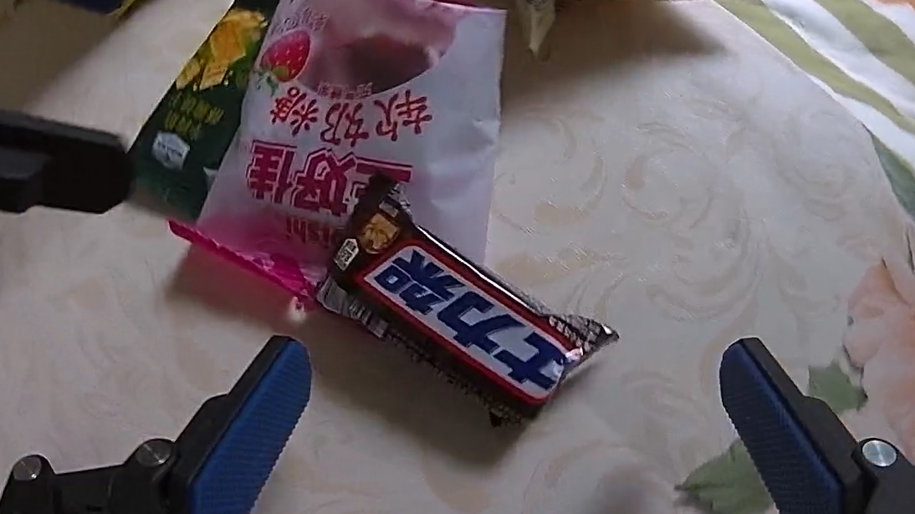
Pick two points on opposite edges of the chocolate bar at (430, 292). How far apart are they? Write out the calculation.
Real size ≈ 6.8 cm
Edges: (343, 233), (561, 381)
Apparent size = √((561 − 343)² + (381 − 233)²) = 263 px
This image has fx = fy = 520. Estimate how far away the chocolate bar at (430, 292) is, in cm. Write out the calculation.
Distance = focal length × real size ÷ apparent size = 520 × 6.8 ÷ 263 = 13.4 cm
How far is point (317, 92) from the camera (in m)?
0.150
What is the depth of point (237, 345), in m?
0.139
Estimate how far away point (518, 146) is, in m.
0.168
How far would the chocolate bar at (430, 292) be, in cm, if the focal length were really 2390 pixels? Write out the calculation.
Distance = focal length × real size ÷ apparent size = 2390 × 6.8 ÷ 263 = 61.8 cm
